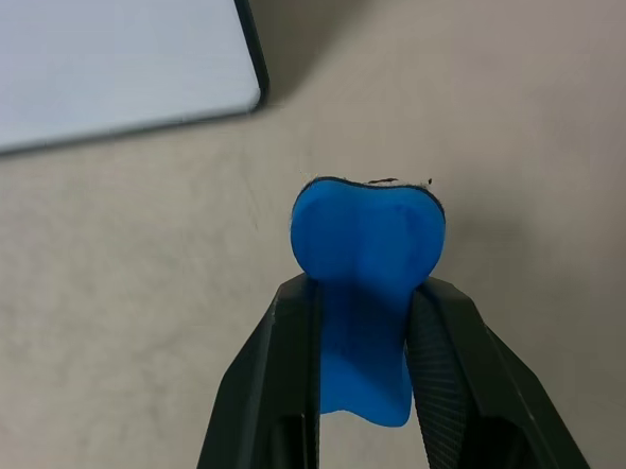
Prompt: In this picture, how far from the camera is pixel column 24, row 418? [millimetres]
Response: 155 millimetres

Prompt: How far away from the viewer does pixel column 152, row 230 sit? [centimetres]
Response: 16.7 centimetres

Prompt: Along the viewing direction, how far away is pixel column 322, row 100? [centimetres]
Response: 17.1 centimetres

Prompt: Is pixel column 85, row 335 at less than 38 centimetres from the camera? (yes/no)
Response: Yes

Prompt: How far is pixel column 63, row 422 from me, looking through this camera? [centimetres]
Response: 15.3 centimetres

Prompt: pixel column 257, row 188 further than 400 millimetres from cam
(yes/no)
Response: No

